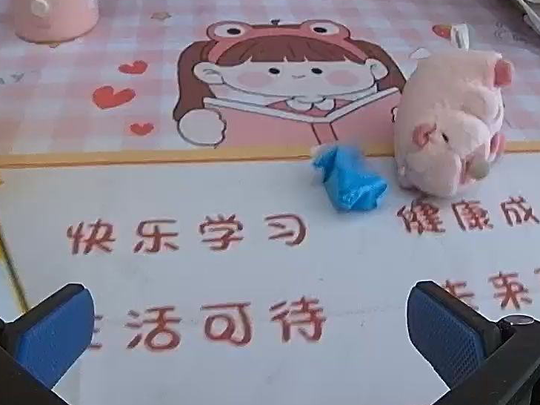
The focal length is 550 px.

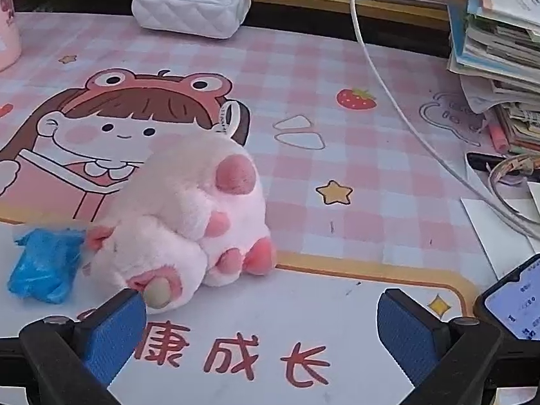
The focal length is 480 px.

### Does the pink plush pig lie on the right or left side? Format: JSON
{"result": "left"}

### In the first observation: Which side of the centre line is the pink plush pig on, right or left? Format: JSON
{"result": "right"}

